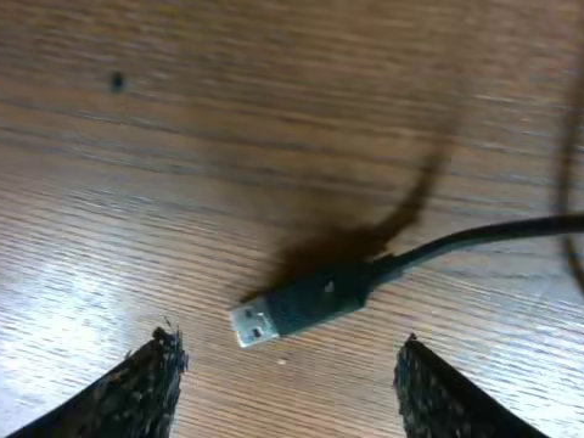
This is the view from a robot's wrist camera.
What is the distance between the camera and the wooden tabletop at (x=89, y=158)? Round it. Spell it out.
Twelve centimetres.

distance from camera to the spot at pixel (x=54, y=125)? Round it. Spell it out.
Eleven centimetres.

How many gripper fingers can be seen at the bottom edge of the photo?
There are two gripper fingers at the bottom edge.

How far does the camera sit from the spot at pixel (x=538, y=304)? Round it. Spell it out.
Ten centimetres.

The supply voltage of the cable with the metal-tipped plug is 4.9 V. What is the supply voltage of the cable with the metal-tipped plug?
4.9 V

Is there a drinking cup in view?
No, there isn't.

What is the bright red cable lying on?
The cable is black, not red; it's on a wood-grain surface.

